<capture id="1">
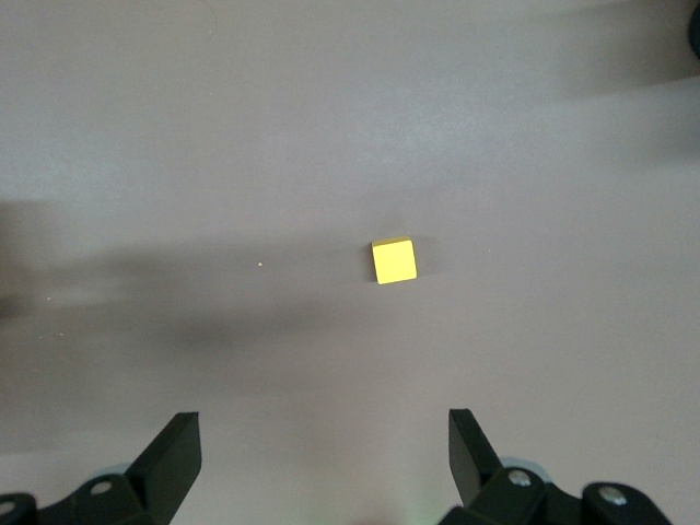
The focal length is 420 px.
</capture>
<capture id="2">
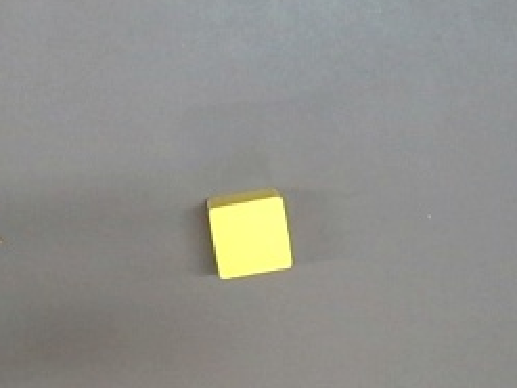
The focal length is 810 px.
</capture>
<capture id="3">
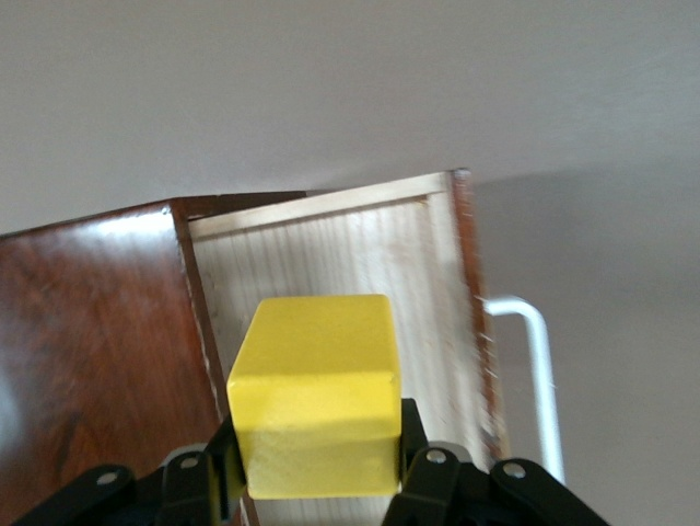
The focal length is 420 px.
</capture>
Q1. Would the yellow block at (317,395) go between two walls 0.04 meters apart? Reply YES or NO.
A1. NO.

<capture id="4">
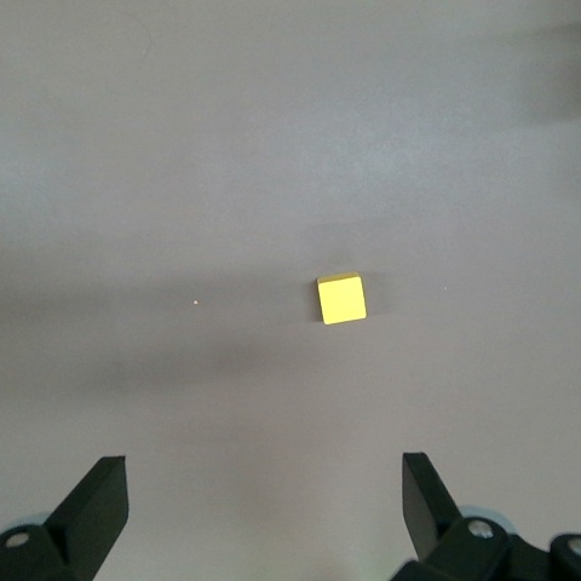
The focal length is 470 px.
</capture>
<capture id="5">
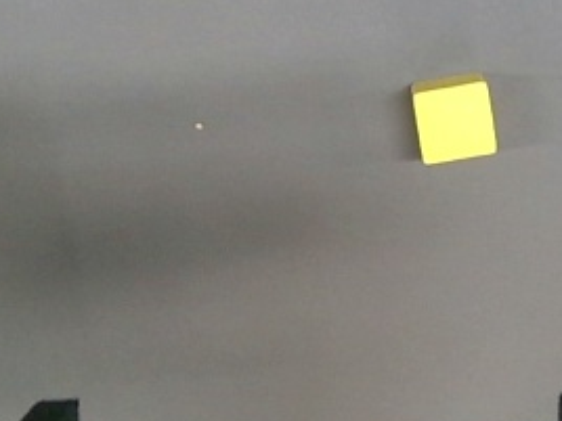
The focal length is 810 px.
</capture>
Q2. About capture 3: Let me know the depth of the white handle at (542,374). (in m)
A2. Roughly 0.382 meters.

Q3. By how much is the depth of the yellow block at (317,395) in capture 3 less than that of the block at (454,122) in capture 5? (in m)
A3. 0.414 meters.

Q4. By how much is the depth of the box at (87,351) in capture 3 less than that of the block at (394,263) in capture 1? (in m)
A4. 0.316 meters.

